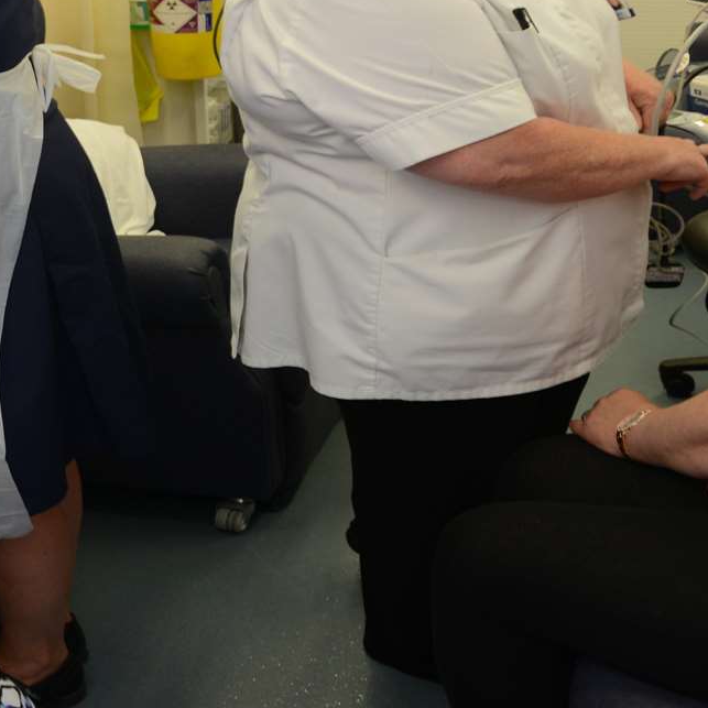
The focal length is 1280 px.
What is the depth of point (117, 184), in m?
2.564
